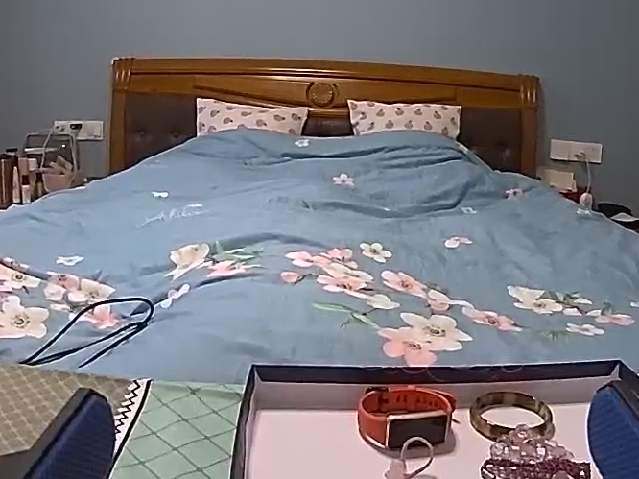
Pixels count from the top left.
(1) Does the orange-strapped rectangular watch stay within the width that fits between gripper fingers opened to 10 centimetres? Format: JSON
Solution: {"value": true}
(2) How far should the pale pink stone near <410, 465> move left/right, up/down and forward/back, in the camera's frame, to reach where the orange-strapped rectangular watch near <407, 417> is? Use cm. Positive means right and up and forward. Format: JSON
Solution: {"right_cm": -0.1, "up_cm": 2.9, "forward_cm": 1.3}
